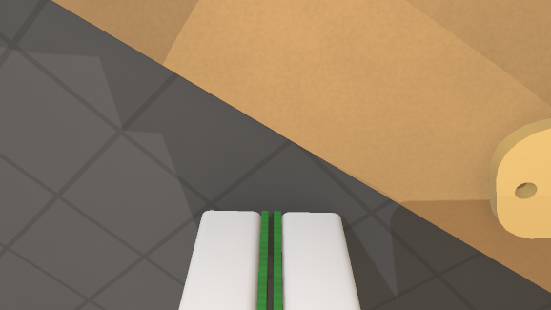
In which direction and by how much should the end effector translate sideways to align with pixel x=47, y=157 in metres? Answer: left by 0.050
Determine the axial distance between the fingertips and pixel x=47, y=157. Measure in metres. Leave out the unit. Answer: 0.006
